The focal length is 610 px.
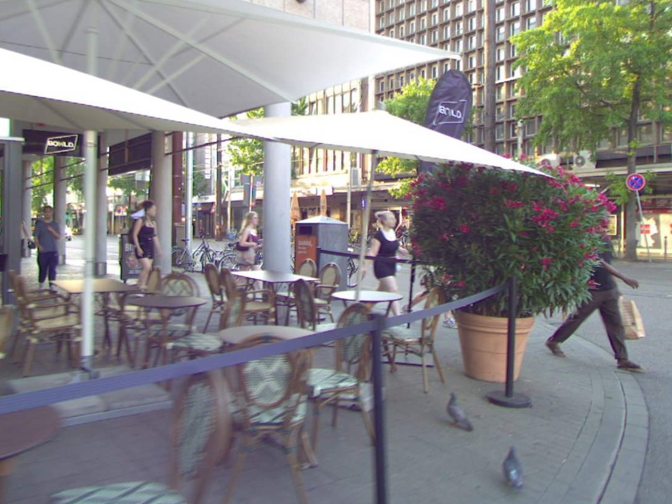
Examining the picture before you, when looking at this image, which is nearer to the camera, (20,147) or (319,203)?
(20,147)

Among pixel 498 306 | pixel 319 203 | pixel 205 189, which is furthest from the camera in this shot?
pixel 205 189

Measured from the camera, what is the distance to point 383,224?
845 cm

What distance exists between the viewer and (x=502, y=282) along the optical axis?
5.04 m

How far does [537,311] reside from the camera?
19.5ft

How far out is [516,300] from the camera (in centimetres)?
527

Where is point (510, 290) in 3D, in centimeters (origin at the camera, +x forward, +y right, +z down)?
(547, 148, 31)

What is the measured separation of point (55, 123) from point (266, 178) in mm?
9129

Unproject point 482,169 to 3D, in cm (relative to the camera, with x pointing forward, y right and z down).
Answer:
(3298, 762, -422)

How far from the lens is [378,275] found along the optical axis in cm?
852

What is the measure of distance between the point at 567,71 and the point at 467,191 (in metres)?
21.7

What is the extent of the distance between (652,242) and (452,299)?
2041 centimetres

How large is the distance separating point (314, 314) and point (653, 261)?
18.5m

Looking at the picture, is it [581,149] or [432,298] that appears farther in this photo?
[581,149]

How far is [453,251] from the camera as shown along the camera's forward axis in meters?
5.61

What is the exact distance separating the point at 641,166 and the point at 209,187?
141 ft

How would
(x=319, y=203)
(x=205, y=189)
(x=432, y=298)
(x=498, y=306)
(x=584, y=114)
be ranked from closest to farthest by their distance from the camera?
(x=432, y=298)
(x=498, y=306)
(x=584, y=114)
(x=319, y=203)
(x=205, y=189)

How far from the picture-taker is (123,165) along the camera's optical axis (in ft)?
46.5

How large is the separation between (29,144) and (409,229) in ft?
32.4

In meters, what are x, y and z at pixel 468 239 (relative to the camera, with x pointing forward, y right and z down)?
(5.61, 1.17, -0.12)

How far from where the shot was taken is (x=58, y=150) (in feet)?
41.8

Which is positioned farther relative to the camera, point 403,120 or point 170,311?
point 170,311

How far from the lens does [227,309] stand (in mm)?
7304
